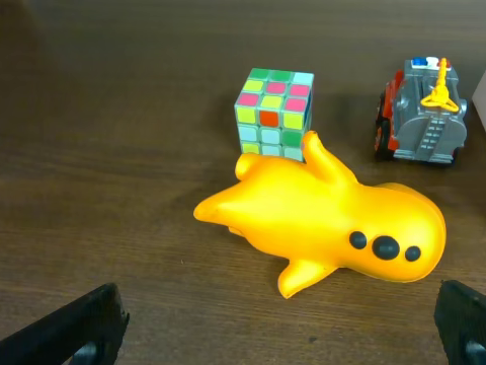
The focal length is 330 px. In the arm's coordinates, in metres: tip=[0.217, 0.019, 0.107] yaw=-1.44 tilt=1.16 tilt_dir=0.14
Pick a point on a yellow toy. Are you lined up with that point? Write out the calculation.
Yellow toy: pixel (328, 222)
Where the gripper would land if it went straight down: below the image
Offset right in the image ≈ 0.025 m
Offset up in the image ≈ 0.068 m
Image right, in the arm's axes = (cos(yaw), sin(yaw)) = (cos(-1.44), sin(-1.44)) = (0.130, -0.991)
Image up, in the arm's axes = (-sin(yaw), cos(yaw)) = (0.991, 0.130)
Move = offset right × image right + offset up × image up = 0.025 × (0.130, -0.991) + 0.068 × (0.991, 0.130) = (0.071, -0.016) m
Goal = tip + move = (0.217, 0.019) + (0.071, -0.016) = (0.288, 0.003) m
Distance to move = √(0.071² + (-0.016)²) = 0.073 m
Lined up (within 0.02 m)? 0.073 ≥ 0.02, so no
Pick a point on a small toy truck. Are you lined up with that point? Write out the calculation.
Small toy truck: pixel (420, 112)
Where the gripper would land if it went straight down: below the image
Offset right in the image ≈ 0.094 m
Offset up in the image ≈ 0.149 m
Image right, in the arm's axes = (cos(yaw), sin(yaw)) = (cos(-1.44), sin(-1.44)) = (0.130, -0.991)
Image up, in the arm's axes = (-sin(yaw), cos(yaw)) = (0.991, 0.130)
Move = offset right × image right + offset up × image up = 0.094 × (0.130, -0.991) + 0.149 × (0.991, 0.130) = (0.160, -0.074) m
Goal = tip + move = (0.217, 0.019) + (0.160, -0.074) = (0.377, -0.055) m
Distance to move = √(0.160² + (-0.074)²) = 0.176 m
Lined up (within 0.02 m)? 0.176 ≥ 0.02, so no
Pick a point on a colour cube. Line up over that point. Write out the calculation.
Colour cube: pixel (274, 99)
Where the gripper would land if it went straight down: below the image
Offset right in the image ≈ -0.008 m
Offset up in the image ≈ 0.183 m
Image right, in the arm's axes = (cos(yaw), sin(yaw)) = (cos(-1.44), sin(-1.44)) = (0.130, -0.991)
Image up, in the arm's axes = (-sin(yaw), cos(yaw)) = (0.991, 0.130)
Move = offset right × image right + offset up × image up = -0.008 × (0.130, -0.991) + 0.183 × (0.991, 0.130) = (0.180, 0.032) m
Goal = tip + move = (0.217, 0.019) + (0.180, 0.032) = (0.397, 0.051) m
Distance to move = √(0.180² + 0.032²) = 0.183 m
Lined up before the move (within 0.02 m)? 0.183 ≥ 0.02, so no
